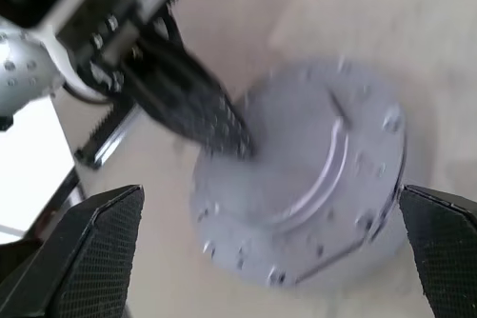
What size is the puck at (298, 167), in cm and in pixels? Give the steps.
Real span ≈ 9.1 cm
Opposite edges: (297, 285), (299, 62)
Apparent span = √((299 - 297)² + (285 - 62)²) = 223 px
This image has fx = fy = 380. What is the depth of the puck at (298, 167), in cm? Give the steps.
Depth = focal length · real span / apparent span = 380 · 9.1 / 223 = 15.5 cm
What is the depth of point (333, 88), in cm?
14.9
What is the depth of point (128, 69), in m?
0.158
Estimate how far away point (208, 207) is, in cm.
17.0
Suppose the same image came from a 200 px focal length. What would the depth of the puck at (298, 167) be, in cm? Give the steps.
Depth = focal length · real span / apparent span = 200 · 9.1 / 223 = 8.2 cm
